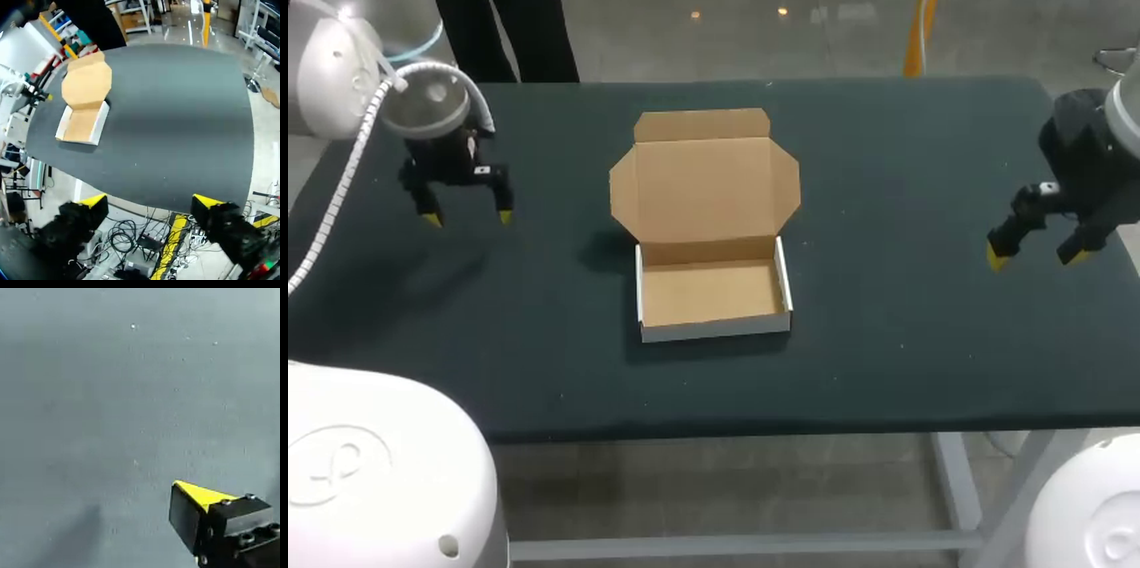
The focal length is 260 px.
estimated 3D distance, pixel 50,527 to pixel 229,375 = 16 cm
pixel 52,558 z-depth = 15 cm
estimated depth of pixel 217,386 = 17 cm
estimated 3D distance, pixel 52,558 to pixel 217,386 = 16 cm
farther of pixel 227,338 and pixel 80,450 = pixel 227,338
pixel 229,375 distance from lens = 17 cm
camera range to pixel 50,527 = 15 cm
pixel 155,487 distance to camera = 16 cm
